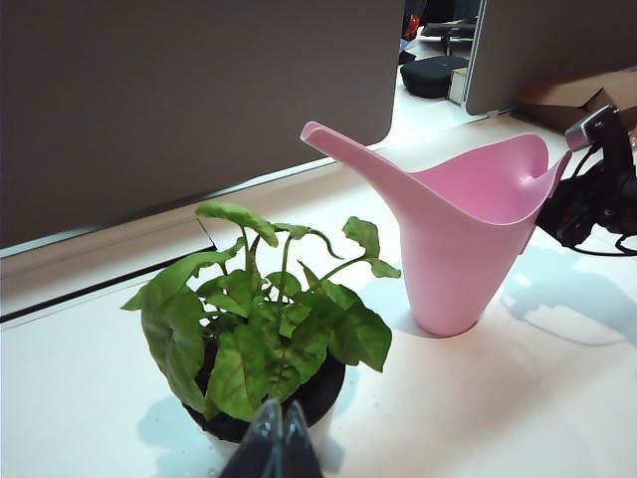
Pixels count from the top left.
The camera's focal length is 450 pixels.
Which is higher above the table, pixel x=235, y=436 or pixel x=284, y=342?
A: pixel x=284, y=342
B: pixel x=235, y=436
A

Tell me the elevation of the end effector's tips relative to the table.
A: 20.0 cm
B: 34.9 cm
B

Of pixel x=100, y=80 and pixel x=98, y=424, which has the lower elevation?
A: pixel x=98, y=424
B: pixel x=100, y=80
A

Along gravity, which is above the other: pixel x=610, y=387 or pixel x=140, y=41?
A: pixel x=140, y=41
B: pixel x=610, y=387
A

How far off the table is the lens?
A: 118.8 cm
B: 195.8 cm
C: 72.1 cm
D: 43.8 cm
D

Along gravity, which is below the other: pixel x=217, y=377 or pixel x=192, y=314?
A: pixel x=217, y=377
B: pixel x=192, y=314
A

